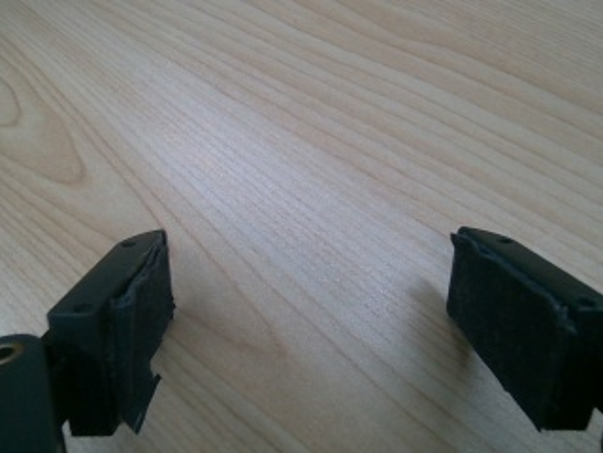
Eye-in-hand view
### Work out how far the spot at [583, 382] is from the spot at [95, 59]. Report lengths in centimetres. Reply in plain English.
Close to 17.1 cm.

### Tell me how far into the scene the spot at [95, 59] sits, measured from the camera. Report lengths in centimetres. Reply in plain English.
Its depth is about 14.9 cm.

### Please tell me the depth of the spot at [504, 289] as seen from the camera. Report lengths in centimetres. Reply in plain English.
Roughly 7.4 cm.

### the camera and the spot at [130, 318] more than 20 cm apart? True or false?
False

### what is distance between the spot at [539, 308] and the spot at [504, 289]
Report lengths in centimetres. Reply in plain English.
About 0.9 cm apart.

